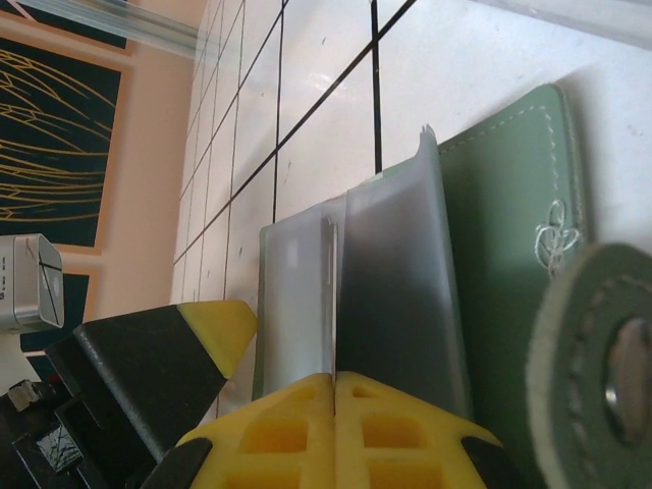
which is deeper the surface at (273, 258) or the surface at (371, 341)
the surface at (273, 258)
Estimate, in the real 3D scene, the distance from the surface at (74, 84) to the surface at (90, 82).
22 millimetres
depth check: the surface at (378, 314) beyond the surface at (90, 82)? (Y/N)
N
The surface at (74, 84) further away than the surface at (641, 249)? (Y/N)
Y
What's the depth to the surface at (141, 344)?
153 millimetres
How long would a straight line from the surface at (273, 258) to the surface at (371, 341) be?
81 millimetres
